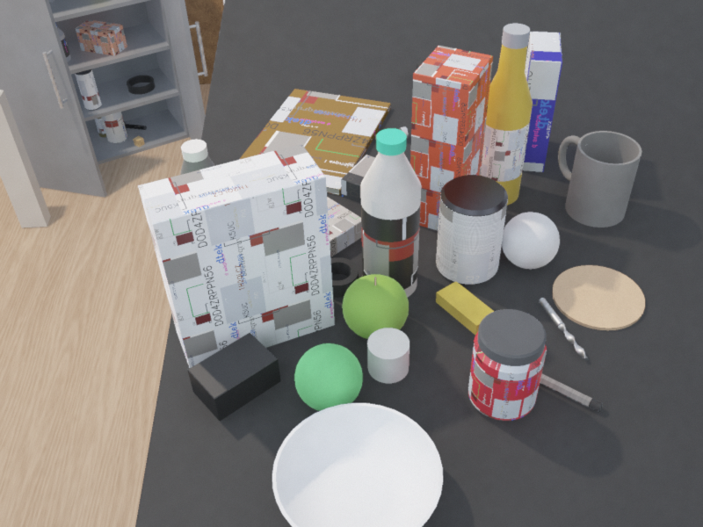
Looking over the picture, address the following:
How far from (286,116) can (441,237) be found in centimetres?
40.8

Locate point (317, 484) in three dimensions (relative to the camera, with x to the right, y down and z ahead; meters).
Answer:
(-0.031, 0.201, 0.686)

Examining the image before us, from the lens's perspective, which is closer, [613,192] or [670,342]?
[670,342]

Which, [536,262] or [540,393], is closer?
[540,393]

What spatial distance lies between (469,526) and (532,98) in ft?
1.83

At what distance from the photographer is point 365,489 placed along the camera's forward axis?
0.68 metres

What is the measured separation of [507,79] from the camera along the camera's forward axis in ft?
2.90

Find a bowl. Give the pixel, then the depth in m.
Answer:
(358, 470), 0.696 m

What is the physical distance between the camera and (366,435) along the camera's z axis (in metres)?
0.71

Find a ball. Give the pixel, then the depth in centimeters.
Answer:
[328,377], 70.8 centimeters

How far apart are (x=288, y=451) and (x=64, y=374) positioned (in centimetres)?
135.7

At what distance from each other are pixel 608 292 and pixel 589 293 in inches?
0.87

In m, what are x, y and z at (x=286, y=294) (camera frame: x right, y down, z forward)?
(-0.068, 0.032, 0.779)

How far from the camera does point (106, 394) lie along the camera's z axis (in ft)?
5.96

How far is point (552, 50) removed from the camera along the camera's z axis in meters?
0.96

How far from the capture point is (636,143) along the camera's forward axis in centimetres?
92.3

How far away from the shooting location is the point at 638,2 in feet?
4.77

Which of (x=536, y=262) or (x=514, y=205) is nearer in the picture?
(x=536, y=262)

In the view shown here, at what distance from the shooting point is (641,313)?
0.83 meters
